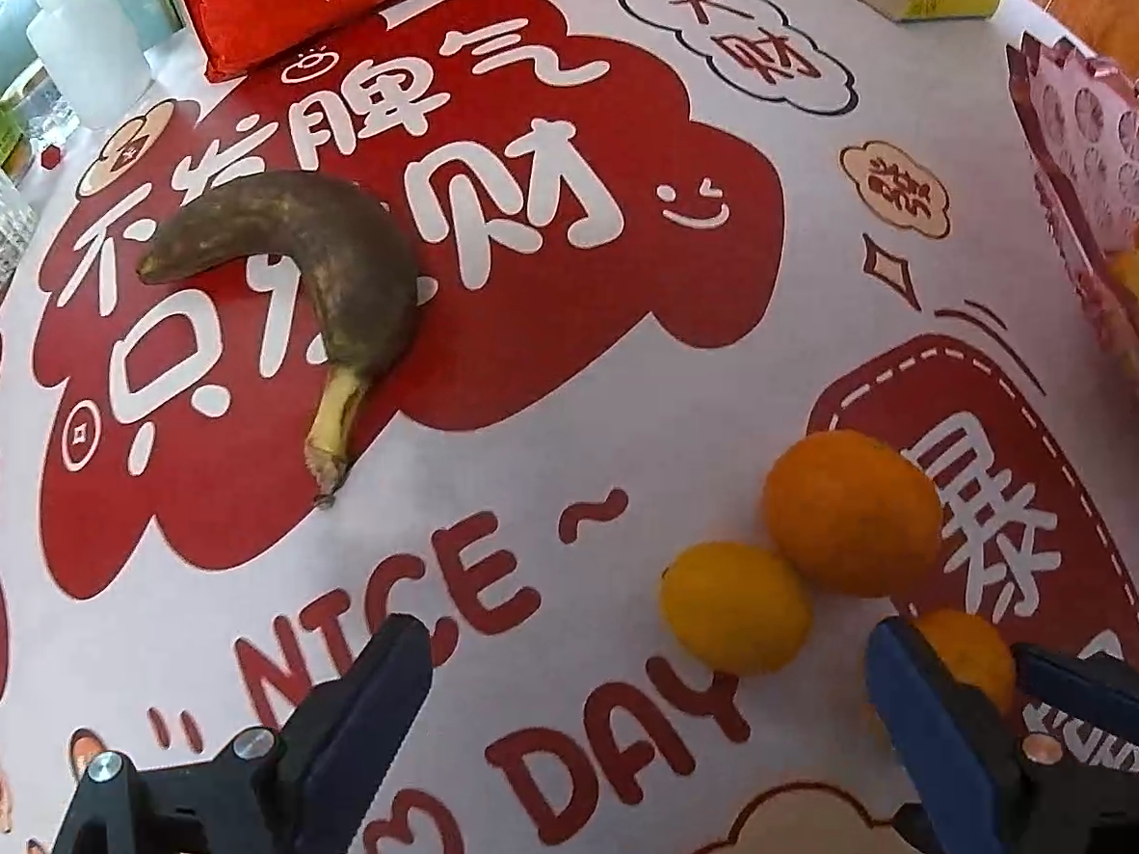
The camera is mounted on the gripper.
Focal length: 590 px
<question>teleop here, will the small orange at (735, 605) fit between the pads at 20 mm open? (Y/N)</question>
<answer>N</answer>
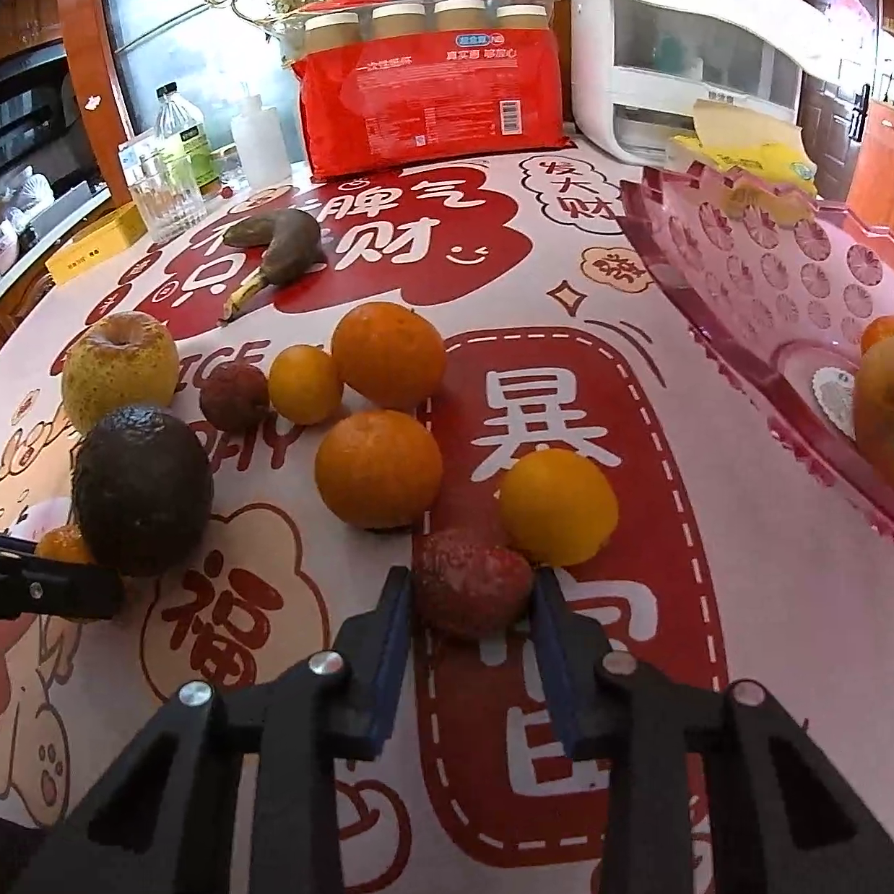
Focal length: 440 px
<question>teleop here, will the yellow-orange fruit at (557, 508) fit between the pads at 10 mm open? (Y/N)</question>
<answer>N</answer>
